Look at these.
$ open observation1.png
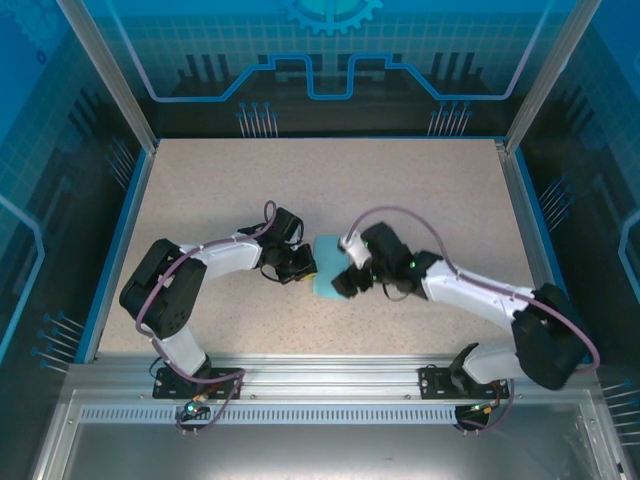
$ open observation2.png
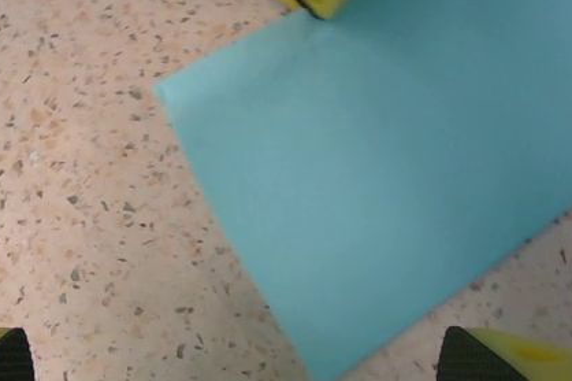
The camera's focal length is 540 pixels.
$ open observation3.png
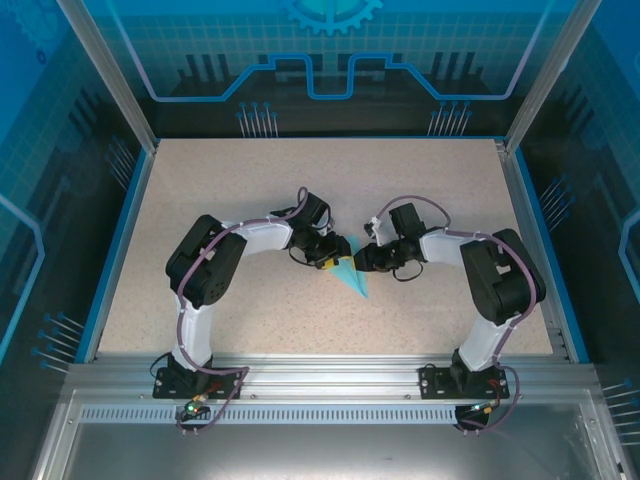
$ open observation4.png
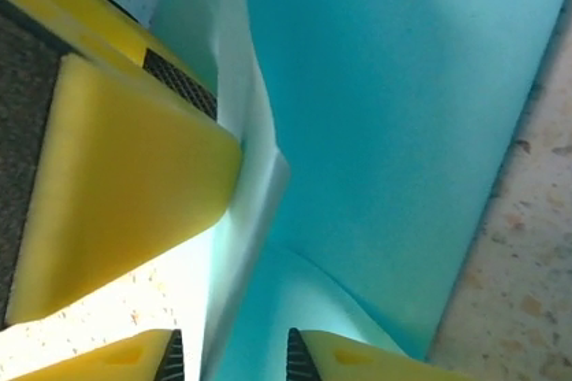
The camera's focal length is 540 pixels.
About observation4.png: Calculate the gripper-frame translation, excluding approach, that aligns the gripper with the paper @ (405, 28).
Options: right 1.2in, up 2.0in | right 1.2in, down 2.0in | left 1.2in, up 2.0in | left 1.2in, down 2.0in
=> right 1.2in, up 2.0in
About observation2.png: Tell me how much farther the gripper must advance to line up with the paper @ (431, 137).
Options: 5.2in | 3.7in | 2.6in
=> 3.7in
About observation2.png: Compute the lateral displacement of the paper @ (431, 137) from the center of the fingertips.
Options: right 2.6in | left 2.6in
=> right 2.6in
